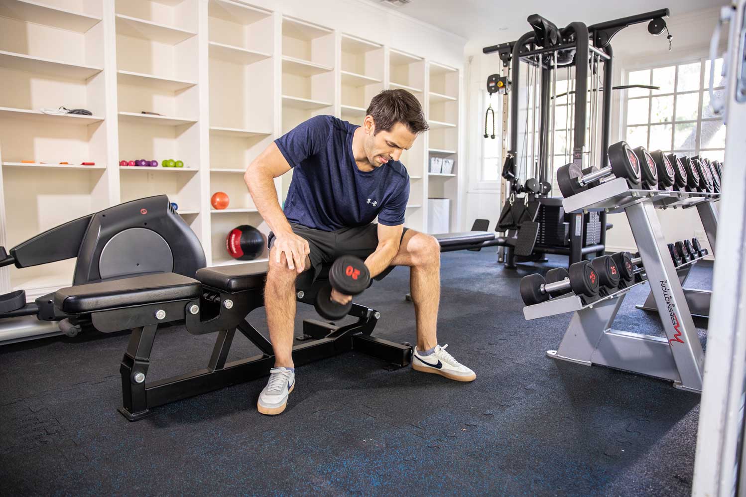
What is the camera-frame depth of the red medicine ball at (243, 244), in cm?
401.6
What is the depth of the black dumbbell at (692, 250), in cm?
261.9
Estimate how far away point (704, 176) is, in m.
2.256
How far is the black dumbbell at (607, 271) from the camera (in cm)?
187.8
